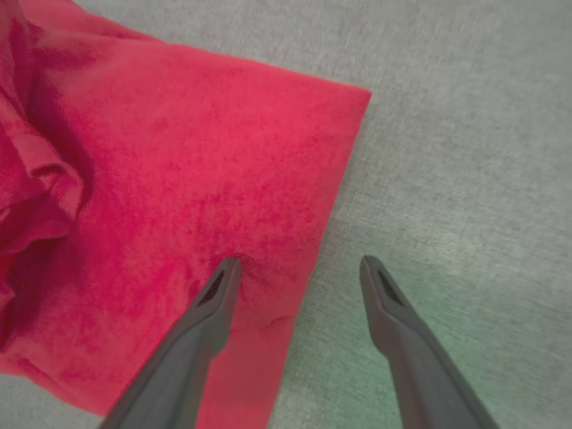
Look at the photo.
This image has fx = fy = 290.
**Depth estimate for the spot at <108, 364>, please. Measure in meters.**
About 0.130 metres.

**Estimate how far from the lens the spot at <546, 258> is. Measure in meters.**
Roughly 0.116 metres from the viewpoint.

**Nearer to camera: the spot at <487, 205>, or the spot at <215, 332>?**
The spot at <215, 332> is the nearer one.

